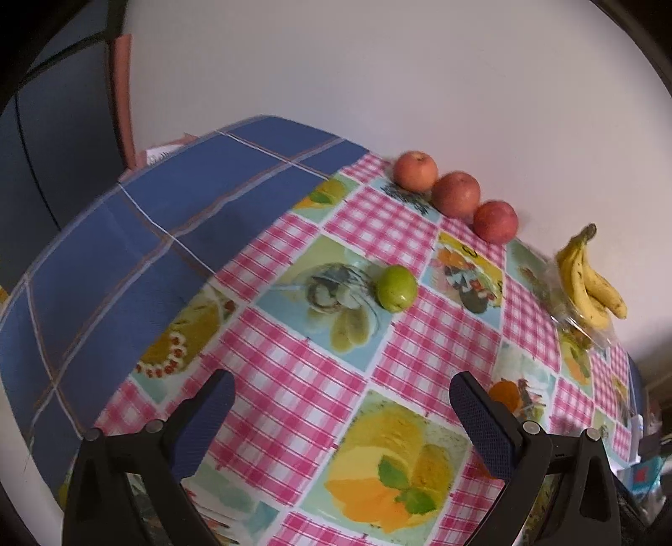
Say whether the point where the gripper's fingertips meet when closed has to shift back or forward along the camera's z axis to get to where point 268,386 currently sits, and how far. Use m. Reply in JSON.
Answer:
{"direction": "forward", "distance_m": 0.059}

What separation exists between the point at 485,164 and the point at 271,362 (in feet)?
1.492

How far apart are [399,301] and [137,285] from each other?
263mm

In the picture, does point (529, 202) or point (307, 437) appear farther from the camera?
point (529, 202)

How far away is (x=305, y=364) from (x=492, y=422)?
160 mm

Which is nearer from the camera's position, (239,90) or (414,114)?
(414,114)

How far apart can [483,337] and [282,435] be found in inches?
9.13

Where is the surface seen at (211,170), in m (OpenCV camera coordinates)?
(-0.195, -0.191, 0.324)

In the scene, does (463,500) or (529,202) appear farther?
(529,202)

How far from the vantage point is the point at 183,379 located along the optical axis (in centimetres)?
17.4

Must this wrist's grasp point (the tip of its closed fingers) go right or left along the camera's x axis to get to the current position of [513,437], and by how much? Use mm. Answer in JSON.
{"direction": "right", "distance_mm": 55}

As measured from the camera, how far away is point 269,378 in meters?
0.194

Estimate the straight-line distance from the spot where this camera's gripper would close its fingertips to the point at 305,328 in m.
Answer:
0.098

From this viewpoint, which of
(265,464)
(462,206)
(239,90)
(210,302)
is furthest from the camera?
(239,90)

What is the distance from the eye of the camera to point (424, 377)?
0.222 meters

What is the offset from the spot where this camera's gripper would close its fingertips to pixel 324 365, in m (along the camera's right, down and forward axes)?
(-0.013, 0.024, 0.079)

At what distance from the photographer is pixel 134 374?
0.532ft

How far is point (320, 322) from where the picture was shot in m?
0.231

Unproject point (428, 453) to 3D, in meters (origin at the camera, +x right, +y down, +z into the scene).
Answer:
(0.076, 0.136, 0.183)

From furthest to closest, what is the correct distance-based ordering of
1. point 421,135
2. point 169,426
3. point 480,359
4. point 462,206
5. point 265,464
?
1. point 421,135
2. point 462,206
3. point 480,359
4. point 265,464
5. point 169,426

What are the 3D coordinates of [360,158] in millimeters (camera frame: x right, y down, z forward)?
(36, -250, 421)

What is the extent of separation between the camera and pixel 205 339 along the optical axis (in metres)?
0.197

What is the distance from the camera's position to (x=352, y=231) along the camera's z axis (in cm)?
30.0

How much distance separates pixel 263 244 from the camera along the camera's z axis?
0.265m

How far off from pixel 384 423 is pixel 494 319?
0.188 meters

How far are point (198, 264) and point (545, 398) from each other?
43.7 cm

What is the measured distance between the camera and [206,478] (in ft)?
0.450
